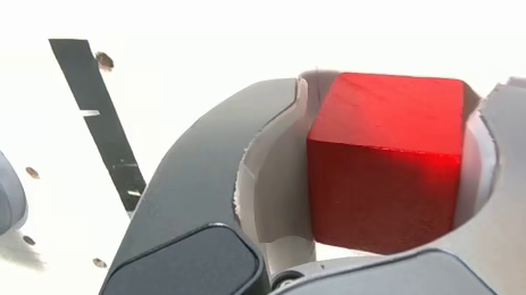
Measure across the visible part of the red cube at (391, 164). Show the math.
Real size ≈ 3.8 cm
Edges: (308, 159), (459, 168)
Size in pixels = √((459 − 308)² + (168 − 159)²) = 151 px
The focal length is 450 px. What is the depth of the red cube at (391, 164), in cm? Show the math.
Depth = focal length × real size ÷ size in pixels = 450 × 3.8 ÷ 151 = 11.3 cm
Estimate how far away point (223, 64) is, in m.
0.16
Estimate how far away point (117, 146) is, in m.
0.20
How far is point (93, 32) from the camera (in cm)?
17.1
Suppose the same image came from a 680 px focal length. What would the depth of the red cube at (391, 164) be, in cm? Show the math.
Depth = focal length × real size ÷ size in pixels = 680 × 3.8 ÷ 151 = 17.1 cm
